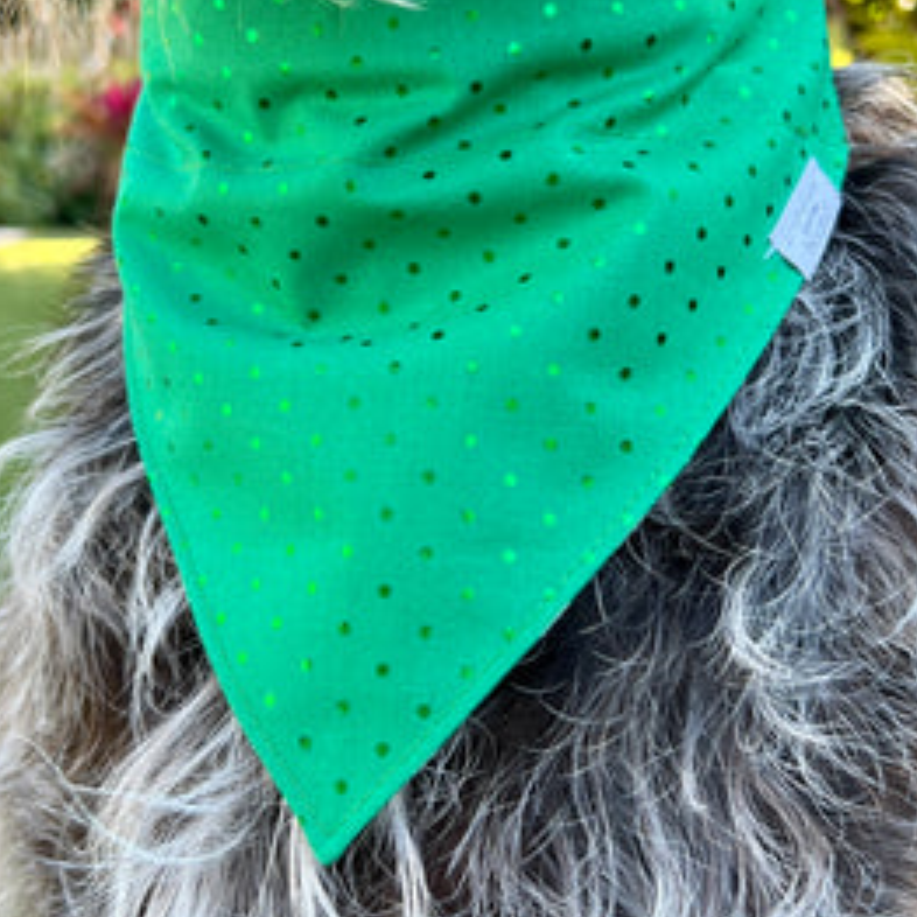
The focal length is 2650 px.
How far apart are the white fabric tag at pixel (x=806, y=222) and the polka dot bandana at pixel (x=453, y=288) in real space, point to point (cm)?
7.6 cm.
